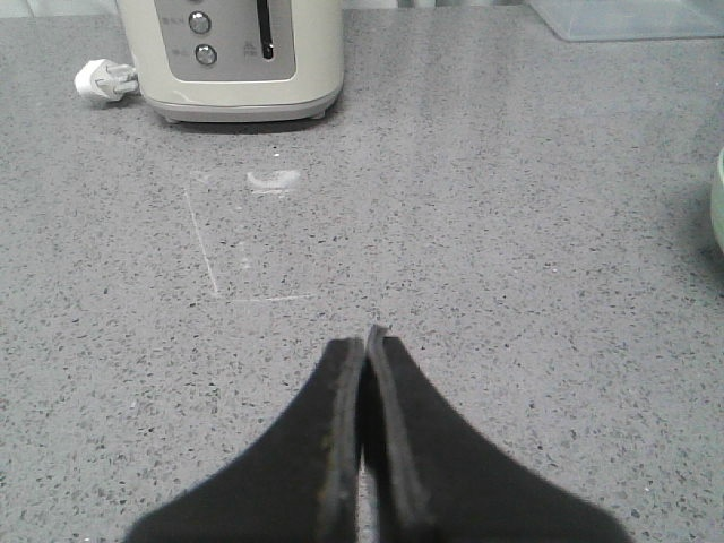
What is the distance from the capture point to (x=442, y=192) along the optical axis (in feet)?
1.189

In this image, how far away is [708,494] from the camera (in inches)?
8.67

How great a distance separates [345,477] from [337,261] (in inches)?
9.62

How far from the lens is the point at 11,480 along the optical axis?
0.222 metres

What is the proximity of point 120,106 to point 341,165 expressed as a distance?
0.193 meters

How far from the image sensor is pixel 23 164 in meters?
0.383

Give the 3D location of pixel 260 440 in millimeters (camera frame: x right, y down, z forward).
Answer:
(-14, 27, 79)

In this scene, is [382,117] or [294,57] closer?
[294,57]

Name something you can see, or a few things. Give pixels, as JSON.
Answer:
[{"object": "green bowl", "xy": [718, 204]}]

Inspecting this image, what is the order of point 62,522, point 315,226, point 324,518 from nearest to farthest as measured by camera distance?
point 324,518 → point 62,522 → point 315,226

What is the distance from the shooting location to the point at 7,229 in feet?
1.095

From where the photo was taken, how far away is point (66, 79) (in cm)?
47.6

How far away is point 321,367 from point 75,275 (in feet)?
0.816

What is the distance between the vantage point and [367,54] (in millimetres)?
518

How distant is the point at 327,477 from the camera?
0.225 feet

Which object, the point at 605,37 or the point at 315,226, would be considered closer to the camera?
the point at 315,226

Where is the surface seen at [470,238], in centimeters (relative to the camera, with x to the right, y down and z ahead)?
(6.4, -0.5, 33.0)

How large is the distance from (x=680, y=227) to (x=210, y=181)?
11.70 inches
